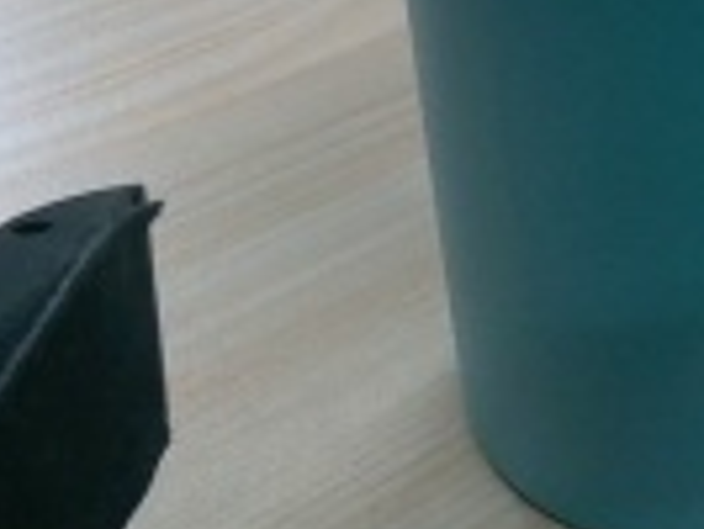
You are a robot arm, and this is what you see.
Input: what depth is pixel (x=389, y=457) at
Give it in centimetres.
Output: 17.8 cm
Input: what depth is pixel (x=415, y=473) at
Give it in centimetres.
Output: 17.6 cm
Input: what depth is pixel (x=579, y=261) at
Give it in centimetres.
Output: 12.9 cm
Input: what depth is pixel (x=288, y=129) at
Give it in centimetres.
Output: 23.9 cm
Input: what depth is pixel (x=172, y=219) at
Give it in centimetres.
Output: 22.1 cm
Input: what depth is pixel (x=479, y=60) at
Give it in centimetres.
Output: 12.0 cm
